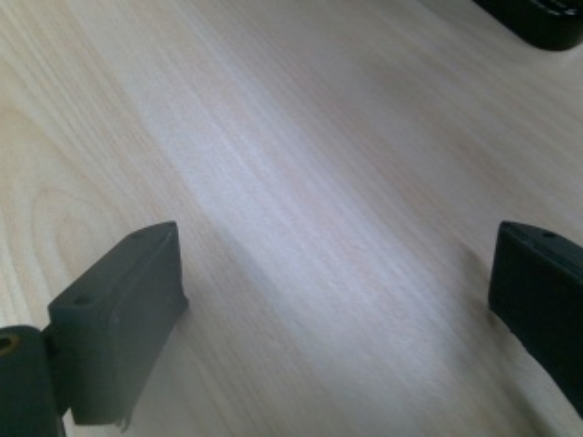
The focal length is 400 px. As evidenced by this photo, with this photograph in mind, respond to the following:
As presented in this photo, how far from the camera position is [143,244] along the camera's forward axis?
0.247 feet

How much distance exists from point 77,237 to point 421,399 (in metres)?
0.10

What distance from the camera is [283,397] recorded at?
0.310ft

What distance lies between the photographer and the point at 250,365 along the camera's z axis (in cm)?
9.8

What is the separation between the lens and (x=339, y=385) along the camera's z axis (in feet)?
0.31

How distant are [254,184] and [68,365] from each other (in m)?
0.07

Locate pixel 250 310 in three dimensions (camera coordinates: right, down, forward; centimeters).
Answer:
(-1.1, 2.4, 10.4)

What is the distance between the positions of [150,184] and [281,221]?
42 mm

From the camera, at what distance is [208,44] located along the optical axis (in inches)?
5.65

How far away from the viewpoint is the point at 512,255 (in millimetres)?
80

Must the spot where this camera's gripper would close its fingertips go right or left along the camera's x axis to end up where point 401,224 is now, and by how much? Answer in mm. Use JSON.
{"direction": "right", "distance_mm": 20}

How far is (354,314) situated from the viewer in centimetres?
10.2

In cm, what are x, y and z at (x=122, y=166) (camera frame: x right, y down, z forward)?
(-5.2, -1.6, 12.4)

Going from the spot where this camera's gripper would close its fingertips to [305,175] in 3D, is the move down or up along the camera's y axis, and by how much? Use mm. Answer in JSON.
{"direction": "up", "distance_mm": 19}

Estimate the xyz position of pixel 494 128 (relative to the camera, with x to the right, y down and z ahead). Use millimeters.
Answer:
(64, -28, 123)

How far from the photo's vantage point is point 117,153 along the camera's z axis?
126mm

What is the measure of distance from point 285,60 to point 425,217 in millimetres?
73

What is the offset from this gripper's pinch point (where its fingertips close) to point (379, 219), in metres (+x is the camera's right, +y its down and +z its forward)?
(0.014, -0.006, 0.000)

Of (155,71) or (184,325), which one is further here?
(155,71)

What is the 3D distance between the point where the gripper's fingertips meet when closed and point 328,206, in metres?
0.01

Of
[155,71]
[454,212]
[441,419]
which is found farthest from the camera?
[155,71]

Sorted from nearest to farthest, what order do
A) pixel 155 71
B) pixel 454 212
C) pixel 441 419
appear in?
pixel 441 419, pixel 454 212, pixel 155 71

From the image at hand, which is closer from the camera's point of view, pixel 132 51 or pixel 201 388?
pixel 201 388

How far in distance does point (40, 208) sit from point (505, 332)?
13.4 cm

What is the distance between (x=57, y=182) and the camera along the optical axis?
0.402 ft

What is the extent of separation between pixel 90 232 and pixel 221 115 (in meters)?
0.05

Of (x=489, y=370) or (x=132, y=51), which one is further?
(x=132, y=51)
